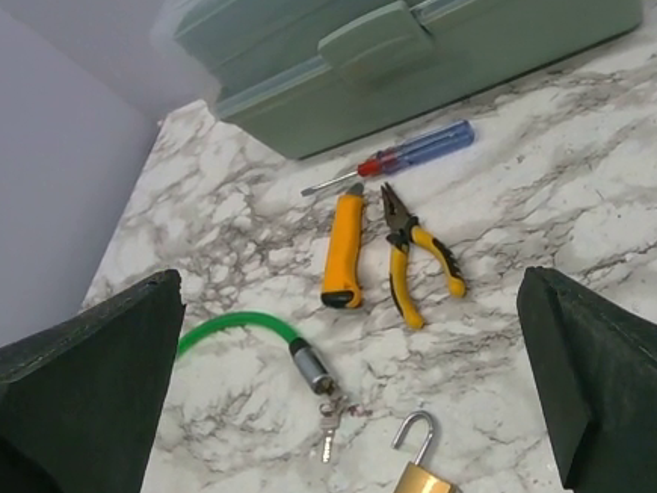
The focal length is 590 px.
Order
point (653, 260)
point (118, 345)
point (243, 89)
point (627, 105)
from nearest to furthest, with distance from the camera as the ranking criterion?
1. point (118, 345)
2. point (653, 260)
3. point (627, 105)
4. point (243, 89)

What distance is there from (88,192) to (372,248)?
1.923 ft

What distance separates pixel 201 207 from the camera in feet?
2.56

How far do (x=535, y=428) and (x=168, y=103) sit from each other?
0.83m

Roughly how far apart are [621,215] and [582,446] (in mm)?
331

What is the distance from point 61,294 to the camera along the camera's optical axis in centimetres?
89.3

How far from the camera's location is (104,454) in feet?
0.37

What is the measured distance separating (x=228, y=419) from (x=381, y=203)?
0.24 metres

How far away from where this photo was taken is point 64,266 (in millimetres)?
902

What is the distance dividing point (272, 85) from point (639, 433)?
526 mm

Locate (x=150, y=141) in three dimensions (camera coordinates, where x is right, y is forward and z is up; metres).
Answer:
(-0.309, 1.047, 0.184)

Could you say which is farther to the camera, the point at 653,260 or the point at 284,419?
the point at 284,419

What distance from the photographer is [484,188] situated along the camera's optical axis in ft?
1.61

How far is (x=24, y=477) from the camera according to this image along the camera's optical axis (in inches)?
3.54

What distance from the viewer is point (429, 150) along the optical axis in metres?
0.54

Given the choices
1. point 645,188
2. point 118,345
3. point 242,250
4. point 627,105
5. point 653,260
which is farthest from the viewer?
point 242,250

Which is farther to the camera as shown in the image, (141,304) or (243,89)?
(243,89)

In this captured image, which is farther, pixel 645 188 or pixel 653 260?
pixel 645 188

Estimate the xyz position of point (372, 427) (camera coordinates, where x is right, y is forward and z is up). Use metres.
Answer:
(0.033, 0.450, -0.134)

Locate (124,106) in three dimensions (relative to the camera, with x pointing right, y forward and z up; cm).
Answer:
(-34.5, 102.0, 23.8)

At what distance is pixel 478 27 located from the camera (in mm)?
472

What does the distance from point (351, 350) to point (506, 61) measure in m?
0.28

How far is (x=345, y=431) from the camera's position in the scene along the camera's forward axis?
1.524 ft
